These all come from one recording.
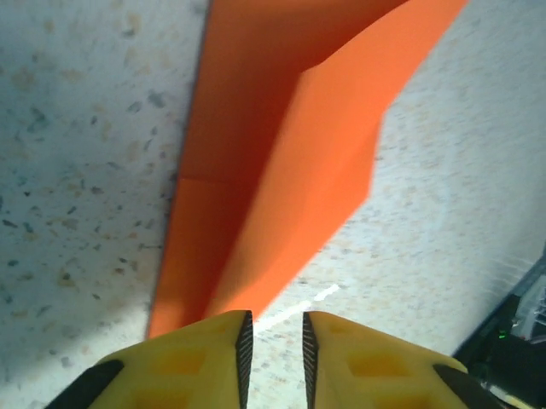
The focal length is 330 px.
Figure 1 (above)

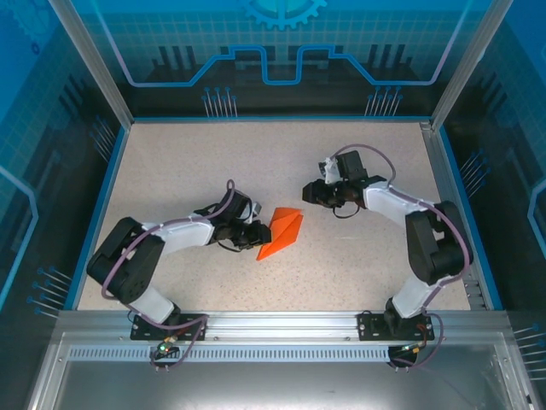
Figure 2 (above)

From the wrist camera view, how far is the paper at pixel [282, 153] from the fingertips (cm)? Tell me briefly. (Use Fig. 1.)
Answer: Distance from the fingertips to the paper at pixel [282, 153]: 5.7cm.
